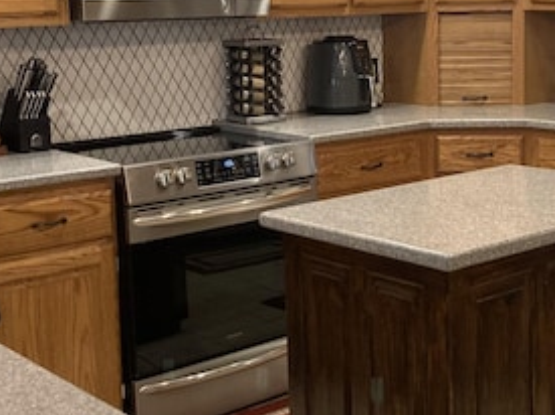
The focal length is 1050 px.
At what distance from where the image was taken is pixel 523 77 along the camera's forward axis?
15.2 ft

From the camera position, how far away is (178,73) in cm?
431

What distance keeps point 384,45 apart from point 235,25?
2.75 ft

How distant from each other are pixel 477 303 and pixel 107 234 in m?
1.60

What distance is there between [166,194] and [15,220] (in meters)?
0.50

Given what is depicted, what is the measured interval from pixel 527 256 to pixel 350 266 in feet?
1.32

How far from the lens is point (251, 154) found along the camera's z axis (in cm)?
380

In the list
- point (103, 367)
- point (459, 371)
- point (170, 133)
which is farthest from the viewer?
point (170, 133)

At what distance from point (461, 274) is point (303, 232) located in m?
0.40

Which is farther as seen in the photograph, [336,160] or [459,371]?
[336,160]

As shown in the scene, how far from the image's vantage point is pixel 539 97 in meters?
4.74

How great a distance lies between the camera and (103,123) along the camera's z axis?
13.6 ft

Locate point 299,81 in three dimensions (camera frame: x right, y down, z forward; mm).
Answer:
(99, -561, 4668)

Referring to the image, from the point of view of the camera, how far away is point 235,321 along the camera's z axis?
380 centimetres

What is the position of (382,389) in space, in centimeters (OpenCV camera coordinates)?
(24, 41, 239)

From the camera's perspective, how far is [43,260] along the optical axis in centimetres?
340

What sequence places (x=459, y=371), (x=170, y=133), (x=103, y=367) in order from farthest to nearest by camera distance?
1. (x=170, y=133)
2. (x=103, y=367)
3. (x=459, y=371)

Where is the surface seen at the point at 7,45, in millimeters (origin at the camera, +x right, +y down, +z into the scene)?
(-974, -593, 3910)

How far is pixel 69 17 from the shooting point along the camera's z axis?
3.71m

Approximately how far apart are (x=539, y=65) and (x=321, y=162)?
1.33m

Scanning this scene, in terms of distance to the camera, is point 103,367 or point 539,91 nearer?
point 103,367

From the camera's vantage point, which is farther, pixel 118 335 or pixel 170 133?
pixel 170 133

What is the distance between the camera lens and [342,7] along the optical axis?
4355 millimetres
